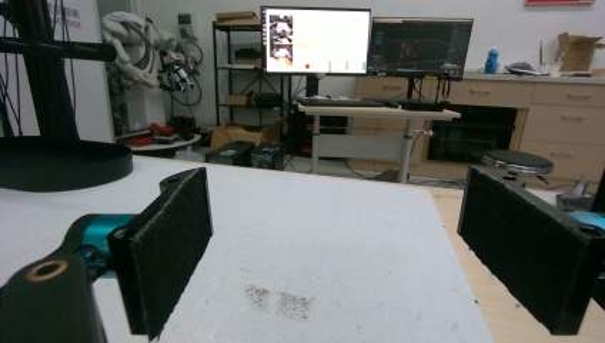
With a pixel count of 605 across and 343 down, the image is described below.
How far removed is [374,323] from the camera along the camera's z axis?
0.20 m

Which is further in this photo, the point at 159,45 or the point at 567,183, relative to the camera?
the point at 159,45

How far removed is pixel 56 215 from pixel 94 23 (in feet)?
7.91

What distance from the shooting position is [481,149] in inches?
98.02

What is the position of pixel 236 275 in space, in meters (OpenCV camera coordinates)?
(-0.053, 0.084, 0.250)

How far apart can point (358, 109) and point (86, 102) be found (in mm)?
2007

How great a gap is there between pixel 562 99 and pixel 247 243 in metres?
2.77

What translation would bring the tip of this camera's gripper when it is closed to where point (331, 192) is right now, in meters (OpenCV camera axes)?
(0.032, 0.023, 0.324)

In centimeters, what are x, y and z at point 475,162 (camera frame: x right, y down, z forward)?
(141.9, -7.2, 252.5)

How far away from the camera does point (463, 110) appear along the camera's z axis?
96.47 inches

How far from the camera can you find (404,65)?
1793mm

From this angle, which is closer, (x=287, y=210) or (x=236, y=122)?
(x=287, y=210)

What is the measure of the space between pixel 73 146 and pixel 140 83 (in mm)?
2437

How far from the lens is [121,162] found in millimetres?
448

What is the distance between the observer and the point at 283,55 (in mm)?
1755

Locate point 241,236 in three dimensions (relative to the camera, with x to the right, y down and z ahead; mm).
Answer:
(-60, 65, 309)

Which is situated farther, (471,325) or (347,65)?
(347,65)

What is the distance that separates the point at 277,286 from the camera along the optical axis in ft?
0.78

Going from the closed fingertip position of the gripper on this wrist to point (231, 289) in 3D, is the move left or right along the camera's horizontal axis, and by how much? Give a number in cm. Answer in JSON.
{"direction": "left", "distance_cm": 6.2}

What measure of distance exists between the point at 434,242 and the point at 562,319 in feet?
0.85

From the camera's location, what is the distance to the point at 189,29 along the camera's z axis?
3.26 meters

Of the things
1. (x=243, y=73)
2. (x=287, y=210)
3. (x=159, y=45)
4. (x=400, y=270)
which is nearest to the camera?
(x=400, y=270)

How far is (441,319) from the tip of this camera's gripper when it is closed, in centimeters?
16.2

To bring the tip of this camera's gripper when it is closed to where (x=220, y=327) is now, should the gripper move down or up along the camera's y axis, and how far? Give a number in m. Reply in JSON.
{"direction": "down", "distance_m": 0.093}

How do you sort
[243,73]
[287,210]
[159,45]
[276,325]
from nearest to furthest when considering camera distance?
[276,325] < [287,210] < [159,45] < [243,73]

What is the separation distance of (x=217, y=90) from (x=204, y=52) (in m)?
0.56

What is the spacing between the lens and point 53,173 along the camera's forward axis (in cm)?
39.7
